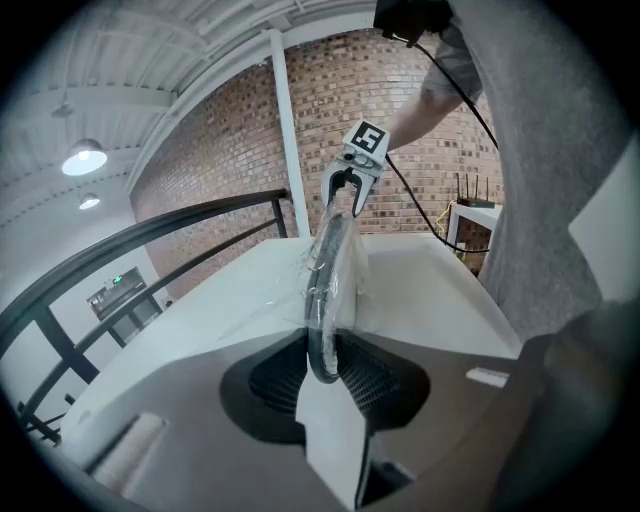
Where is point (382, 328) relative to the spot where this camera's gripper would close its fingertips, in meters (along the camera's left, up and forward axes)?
(-0.069, -0.034, 0.051)

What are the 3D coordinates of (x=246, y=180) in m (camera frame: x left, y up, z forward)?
(0.708, 0.743, 1.314)

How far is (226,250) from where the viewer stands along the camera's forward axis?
6.016 feet

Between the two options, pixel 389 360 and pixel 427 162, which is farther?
pixel 427 162

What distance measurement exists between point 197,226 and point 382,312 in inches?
98.10

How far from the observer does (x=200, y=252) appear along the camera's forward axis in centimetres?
203.8

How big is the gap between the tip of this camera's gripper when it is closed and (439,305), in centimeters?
16.9

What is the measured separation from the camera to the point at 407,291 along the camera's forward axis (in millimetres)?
208

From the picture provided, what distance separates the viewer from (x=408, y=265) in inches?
10.56

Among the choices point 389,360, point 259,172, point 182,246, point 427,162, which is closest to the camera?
point 389,360

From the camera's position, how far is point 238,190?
4.547ft

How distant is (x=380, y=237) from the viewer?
16.44 inches

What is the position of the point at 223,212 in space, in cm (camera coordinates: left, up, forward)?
(49.3, 22.5, 69.2)

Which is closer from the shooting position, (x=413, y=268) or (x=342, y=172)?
(x=413, y=268)

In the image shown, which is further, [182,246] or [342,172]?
[182,246]

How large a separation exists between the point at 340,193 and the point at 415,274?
3.441ft

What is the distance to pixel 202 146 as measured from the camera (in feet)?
4.117

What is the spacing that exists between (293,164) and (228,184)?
0.868 m

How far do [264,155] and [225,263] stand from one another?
154.5 cm

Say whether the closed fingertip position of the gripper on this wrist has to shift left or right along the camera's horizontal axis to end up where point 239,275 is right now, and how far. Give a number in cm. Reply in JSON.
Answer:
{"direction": "left", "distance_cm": 20.1}

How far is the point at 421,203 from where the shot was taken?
996mm

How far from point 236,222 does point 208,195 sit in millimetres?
541

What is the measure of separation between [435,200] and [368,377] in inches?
52.71

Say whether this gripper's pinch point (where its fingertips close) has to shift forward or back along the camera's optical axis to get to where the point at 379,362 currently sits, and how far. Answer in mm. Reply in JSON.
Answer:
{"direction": "back", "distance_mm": 51}

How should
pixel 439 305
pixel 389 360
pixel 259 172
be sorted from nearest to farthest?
1. pixel 389 360
2. pixel 439 305
3. pixel 259 172

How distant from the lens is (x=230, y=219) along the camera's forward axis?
157.5cm

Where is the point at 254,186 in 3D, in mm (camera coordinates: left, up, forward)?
(617, 670, 1319)
